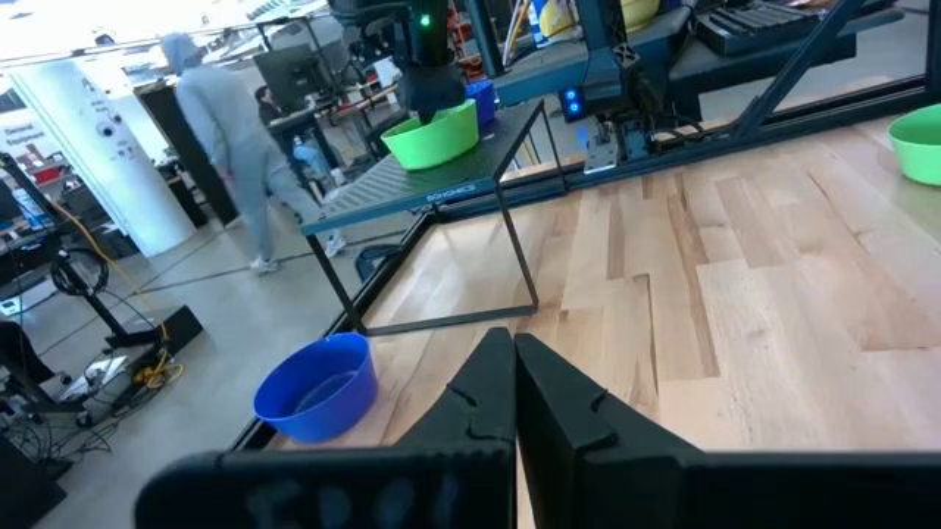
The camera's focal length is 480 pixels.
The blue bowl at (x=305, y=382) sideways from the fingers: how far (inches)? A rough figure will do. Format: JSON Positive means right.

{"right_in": -7}

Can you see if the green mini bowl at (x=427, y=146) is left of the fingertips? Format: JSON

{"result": true}

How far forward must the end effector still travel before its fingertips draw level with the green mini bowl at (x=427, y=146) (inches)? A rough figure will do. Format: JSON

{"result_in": 17}

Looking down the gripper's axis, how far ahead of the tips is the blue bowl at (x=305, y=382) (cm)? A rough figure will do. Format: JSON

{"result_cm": 33}

